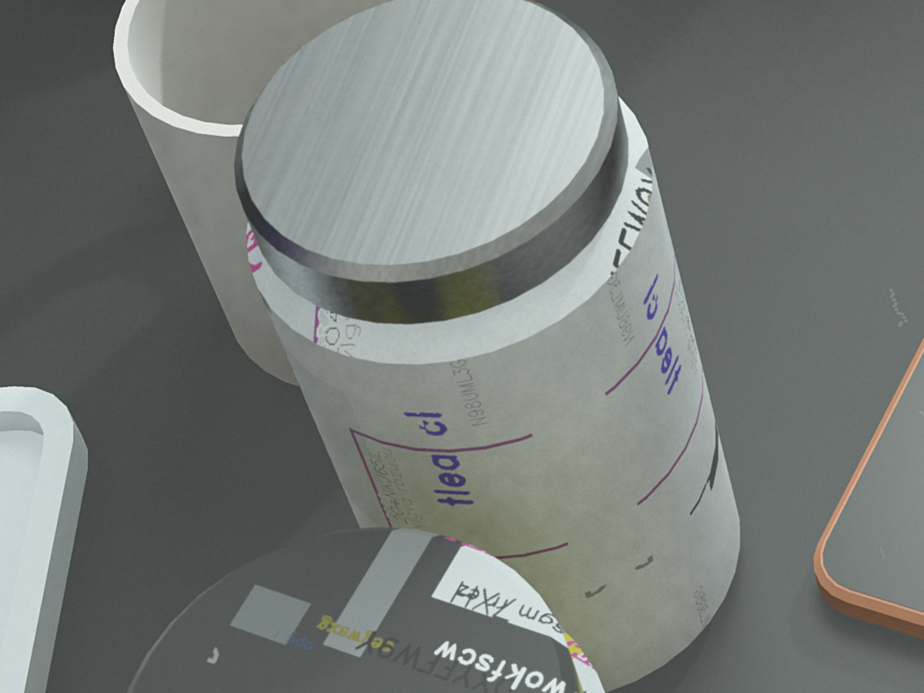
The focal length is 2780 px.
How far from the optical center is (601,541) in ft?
1.669

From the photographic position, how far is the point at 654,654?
0.541 m

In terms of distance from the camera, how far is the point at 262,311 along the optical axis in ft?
1.965

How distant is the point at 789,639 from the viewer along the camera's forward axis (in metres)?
0.549

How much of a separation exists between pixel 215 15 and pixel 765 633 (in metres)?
0.180

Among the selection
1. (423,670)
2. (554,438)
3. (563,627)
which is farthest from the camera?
(563,627)

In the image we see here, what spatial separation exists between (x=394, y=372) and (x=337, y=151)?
0.039m

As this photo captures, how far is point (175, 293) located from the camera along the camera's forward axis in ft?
2.113

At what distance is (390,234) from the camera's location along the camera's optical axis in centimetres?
45.6

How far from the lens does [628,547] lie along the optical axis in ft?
1.685

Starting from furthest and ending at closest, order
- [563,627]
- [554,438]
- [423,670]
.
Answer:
1. [563,627]
2. [554,438]
3. [423,670]

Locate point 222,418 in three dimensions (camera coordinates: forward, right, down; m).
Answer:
(0.617, -0.053, 0.016)

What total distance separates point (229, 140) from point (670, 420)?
111 mm

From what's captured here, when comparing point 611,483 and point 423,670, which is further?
point 611,483

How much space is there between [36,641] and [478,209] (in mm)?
174

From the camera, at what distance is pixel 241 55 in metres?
0.617

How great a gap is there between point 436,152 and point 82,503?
178mm

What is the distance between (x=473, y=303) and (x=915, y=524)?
134 millimetres

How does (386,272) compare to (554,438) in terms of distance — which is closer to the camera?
(386,272)

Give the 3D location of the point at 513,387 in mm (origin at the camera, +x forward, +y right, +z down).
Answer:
(470, 9, 7)

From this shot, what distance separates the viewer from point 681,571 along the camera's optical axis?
531 mm

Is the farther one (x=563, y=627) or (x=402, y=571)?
(x=563, y=627)

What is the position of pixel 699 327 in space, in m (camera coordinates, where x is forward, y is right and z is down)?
(0.604, 0.052, -0.004)
